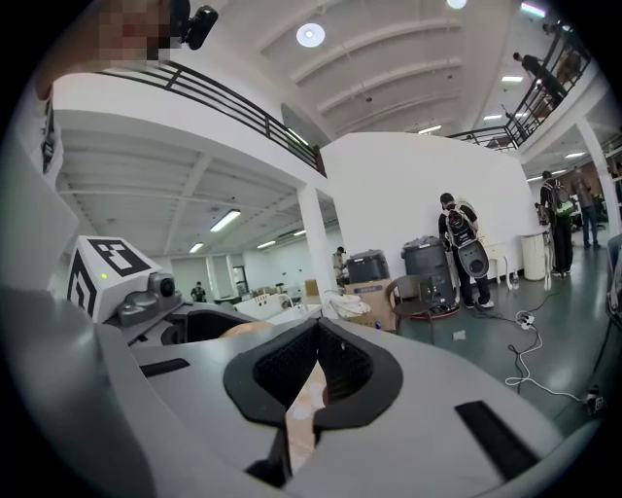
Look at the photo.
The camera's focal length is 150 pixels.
Report the depth difference of pixel (278, 278) with respect to pixel (351, 157). Use feet. Answer in a sentence.
Answer: With pixel (351, 157) set to zero depth, pixel (278, 278) sits at 10.6 ft.
Camera-to-pixel (336, 207) range? Use feet. Answer in a sentence.
Answer: From the viewpoint of this photo, pixel (336, 207) is 9.0 ft away.
So is pixel (368, 297) further from the camera than 3 ft, would you say?
Answer: yes
distance camera pixel (352, 270)
Use feet. Answer in a sentence.
Answer: In this image, the depth of pixel (352, 270) is roughly 6.5 ft.
Pixel (213, 267) and pixel (280, 245): which one is nearer to the camera? Answer in a sentence.
Answer: In the depth comparison of pixel (213, 267) and pixel (280, 245), the closer one is pixel (213, 267).
Based on this photo, what's the distance between pixel (352, 270) and pixel (351, 157)? Use feet. Answer in a sentence.
Answer: In the real scene, pixel (352, 270) and pixel (351, 157) are separated by 7.1 ft, point to point.
